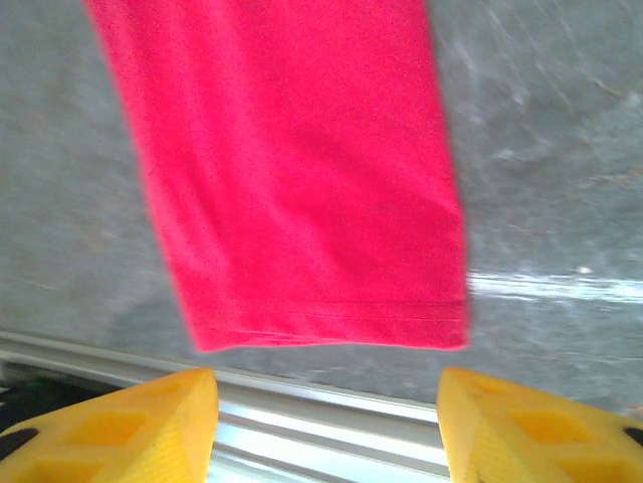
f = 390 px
Based on this photo, what's the distance between pixel (194, 207) and pixel (318, 389)? Round it. Tell me briefly. In the real scene, pixel (194, 207) and pixel (318, 389) are separated by 13 cm, point to point.
Based on this photo, what's the distance between pixel (574, 153) and pixel (40, 389)? Round it. Tell me briefly. In the real scene, pixel (574, 153) and pixel (40, 389) are separated by 46 cm, point to point.
Based on this photo, what's the distance between pixel (437, 220) and pixel (259, 277)? Round it. Tell me briefly. In the real scene, pixel (437, 220) and pixel (259, 277) are separated by 11 cm, point to point.
What's the range from the camera to pixel (39, 90)? Round it. Tell me briefly. Relative to the camera, pixel (39, 90) sits at a depth of 27 cm.
Is pixel (40, 389) less than 70 cm from the camera? yes
How far from the camera would you say pixel (259, 277) is? Round it. Tell me briefly. Pixel (259, 277) sits 23 cm from the camera.
